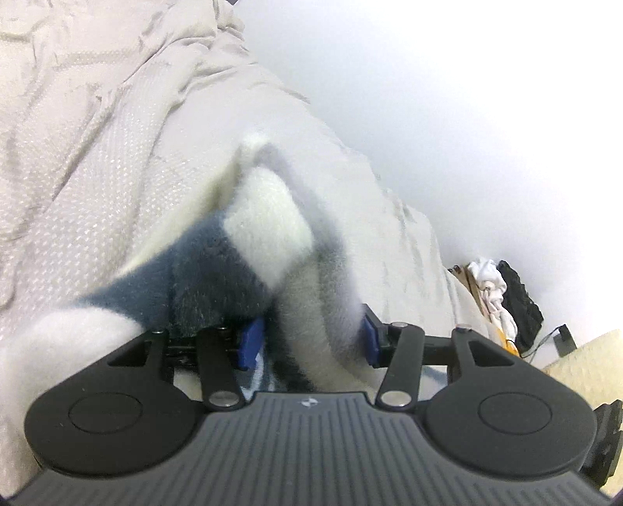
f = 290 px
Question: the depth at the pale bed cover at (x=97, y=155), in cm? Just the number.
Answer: 18.0

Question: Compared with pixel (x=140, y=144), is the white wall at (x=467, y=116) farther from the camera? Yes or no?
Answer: Yes

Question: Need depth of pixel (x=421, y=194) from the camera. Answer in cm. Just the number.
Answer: 107.1

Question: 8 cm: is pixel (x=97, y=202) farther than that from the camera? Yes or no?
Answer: Yes

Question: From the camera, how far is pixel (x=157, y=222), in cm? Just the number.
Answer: 22.1

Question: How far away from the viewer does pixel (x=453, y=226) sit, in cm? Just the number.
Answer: 109.0

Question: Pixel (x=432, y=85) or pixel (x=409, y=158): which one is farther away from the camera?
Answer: pixel (x=409, y=158)

